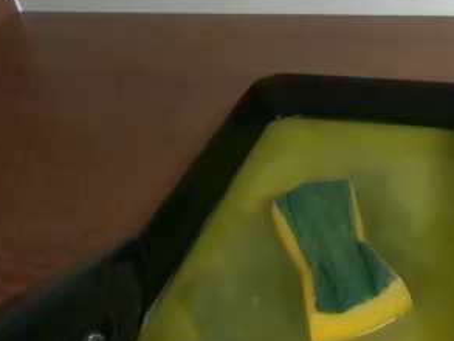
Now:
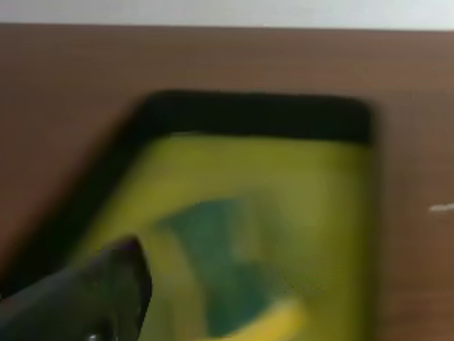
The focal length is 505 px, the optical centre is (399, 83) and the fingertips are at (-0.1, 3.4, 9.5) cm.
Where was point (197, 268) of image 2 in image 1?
[303, 245]
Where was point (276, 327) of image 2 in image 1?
[389, 305]
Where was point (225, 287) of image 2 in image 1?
[337, 264]
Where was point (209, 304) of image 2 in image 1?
[317, 280]
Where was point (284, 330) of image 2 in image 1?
[395, 309]
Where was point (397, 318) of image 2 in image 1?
out of view
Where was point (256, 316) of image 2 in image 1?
[371, 293]
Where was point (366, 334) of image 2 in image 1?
out of view
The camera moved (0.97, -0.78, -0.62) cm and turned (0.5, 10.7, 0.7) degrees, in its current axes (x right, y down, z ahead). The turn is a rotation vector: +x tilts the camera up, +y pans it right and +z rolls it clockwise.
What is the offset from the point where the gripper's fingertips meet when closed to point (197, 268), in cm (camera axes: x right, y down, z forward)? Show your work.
In image 1: (303, 245)
Lens distortion: small
Corrected for the turn = (303, 245) rotated by (-0.5, -10.7, -0.7) degrees = (202, 261)
Disparity in y = 261 - 268 = -7 px, too small to triangulate
Depth by eye ≈ 27.3 cm
Right of the camera = (x - centre x) · depth / focal length = (197 - 399) · 27.3 / 505 = -10.9 cm
Down from the camera = (y - centre y) · depth / focal length = (268 - 83) · 27.3 / 505 = 10.0 cm
Offset = (right, down, depth) - fingertips = (-10.9, 10.0, 27.3) - (-0.1, 3.4, 9.5) = (-10.8, 6.6, 17.8) cm
Between the fingers? no
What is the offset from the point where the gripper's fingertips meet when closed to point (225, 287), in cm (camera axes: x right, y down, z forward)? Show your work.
In image 1: (337, 264)
Lens distortion: small
Corrected for the turn = (337, 264) rotated by (-0.5, -10.7, -0.7) degrees = (240, 278)
Disparity in x = 240 - 225 = 15 px
Pixels from centre = 240 - 399 = -159 px
Depth = (focal length · move right - pixels from centre · move ahead) / disparity = (505 · 0.97 - (-159) · (-0.62)) / 15 = (489.85 - 98.58) / 15 = 391.27 / 15 = 26.1 cm
Right of the camera = (x - centre x) · depth / focal length = (225 - 399) · 26.1 / 505 = -9.0 cm
Down from the camera = (y - centre y) · depth / focal length = (287 - 83) · 26.1 / 505 = 10.5 cm
Offset = (right, down, depth) - fingertips = (-9.0, 10.5, 26.1) - (-0.1, 3.4, 9.5) = (-8.9, 7.1, 16.6) cm
Between the fingers? no
